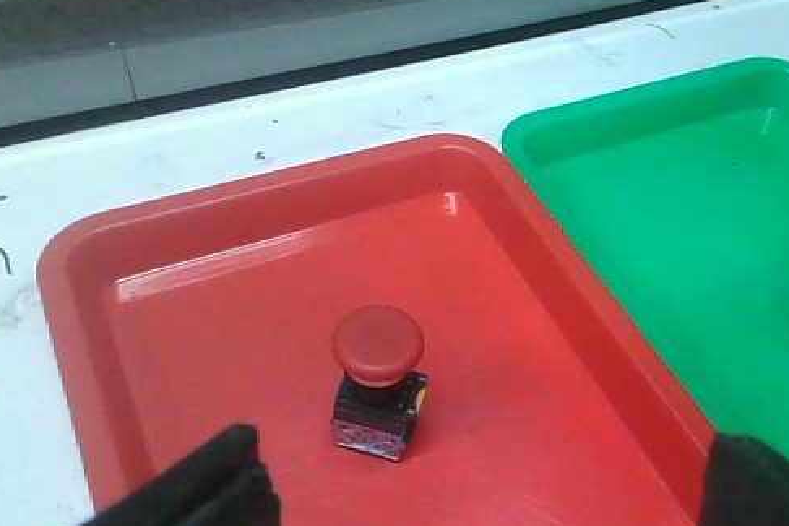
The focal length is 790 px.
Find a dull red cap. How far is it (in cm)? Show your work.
Pixel: (377, 343)
Endpoints: (352, 312), (405, 376)
Size in the image = sqrt((405 - 352)**2 + (376 - 312)**2) = 83 px
True size ~ 3.6 cm
Depth = focal length * true size / size in the image = 790 * 3.6 / 83 = 34.3 cm
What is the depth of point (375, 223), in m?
0.477
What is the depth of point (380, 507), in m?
0.362
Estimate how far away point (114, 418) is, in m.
0.354
